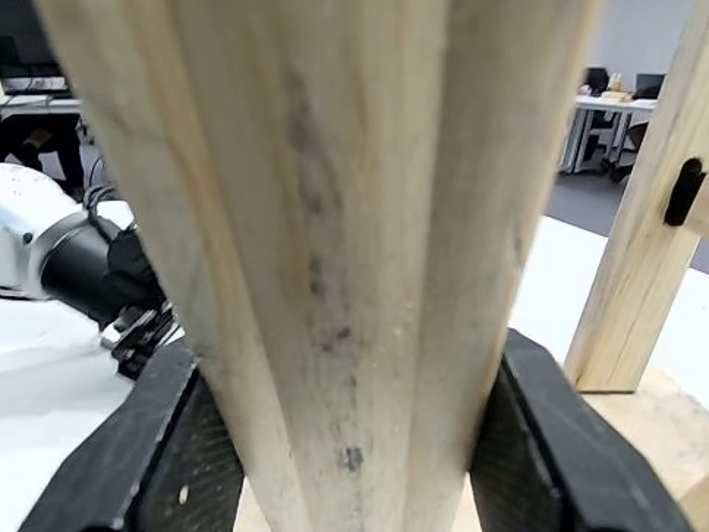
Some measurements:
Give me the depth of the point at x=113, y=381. It's roughly 28.4 centimeters from the lens.
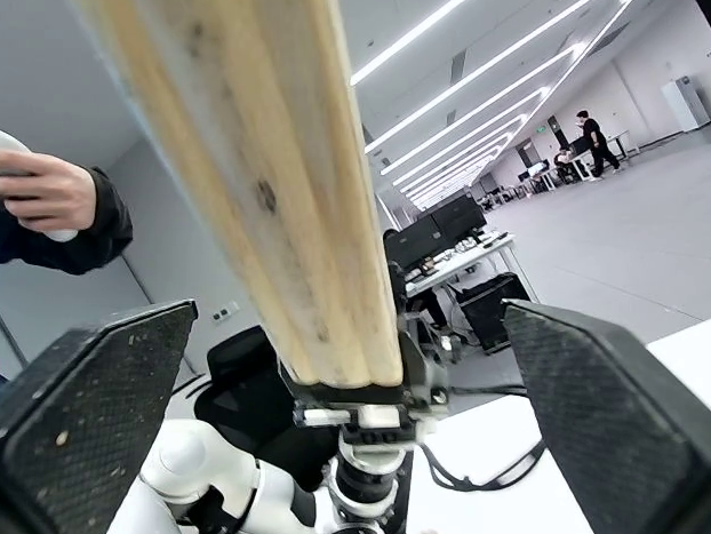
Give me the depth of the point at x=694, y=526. It's roughly 4.2 centimeters from the lens.
